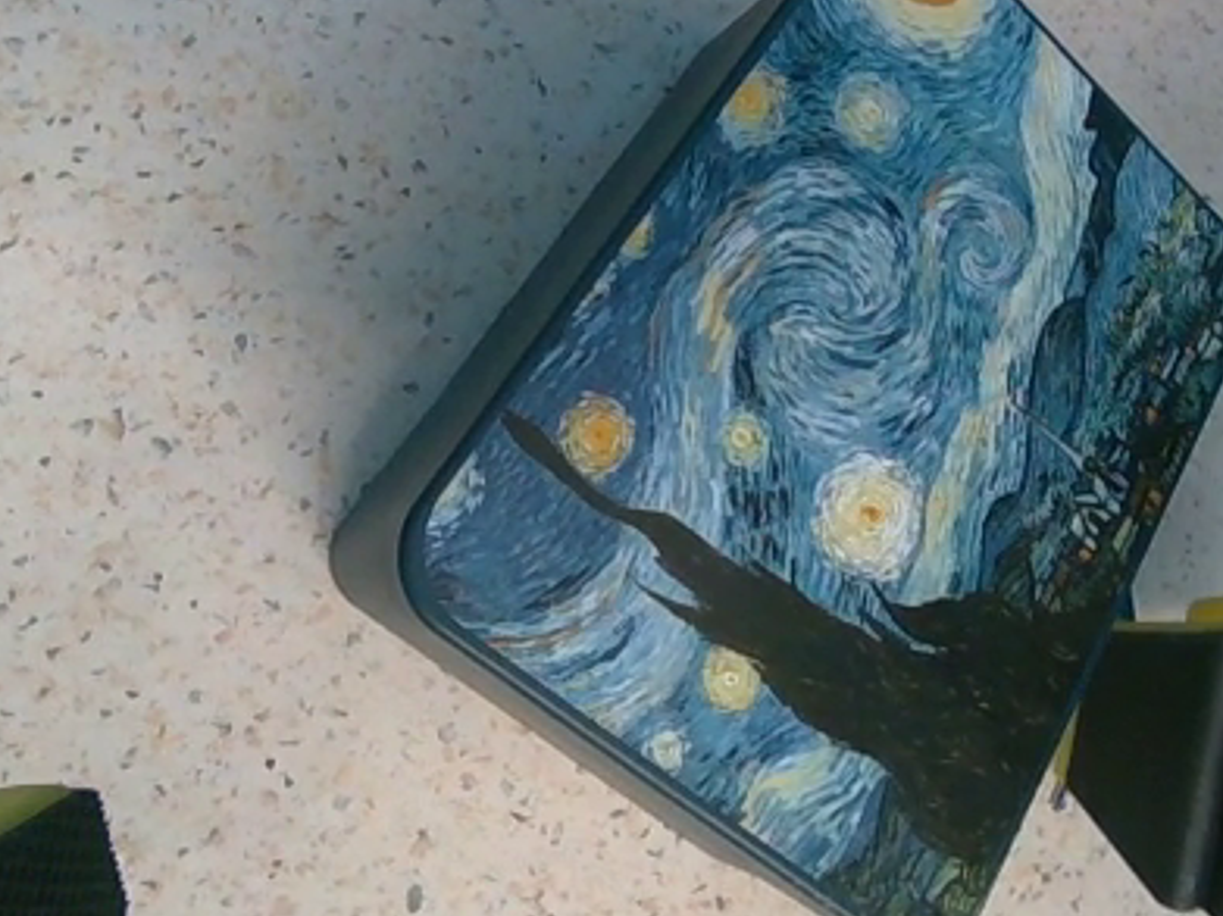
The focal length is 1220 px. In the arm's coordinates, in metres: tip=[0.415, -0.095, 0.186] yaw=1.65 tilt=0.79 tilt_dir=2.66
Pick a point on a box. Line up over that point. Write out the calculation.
Box: pixel (842, 442)
Where the gripper would land: (300, 707)
Error right in the picture: about 0.079 m
Error up in the picture: about 0.051 m
Picture right, in the arm's axes = (cos(yaw), sin(yaw)) = (cos(1.65), sin(1.65)) = (-0.079, 0.997)
Picture up, in the arm's axes = (-sin(yaw), cos(yaw)) = (-0.997, -0.079)
Move = error right * picture right + error up * picture up = 0.079 * (-0.079, 0.997) + 0.051 * (-0.997, -0.079) = (-0.057, 0.075) m
Target = tip + move = (0.415, -0.095) + (-0.057, 0.075) = (0.358, -0.020) m
Length of the move = sqrt((-0.057)^2 + 0.075^2) = 0.094 m
Already lined up (within 0.02 m)? 0.094 >= 0.02, so no
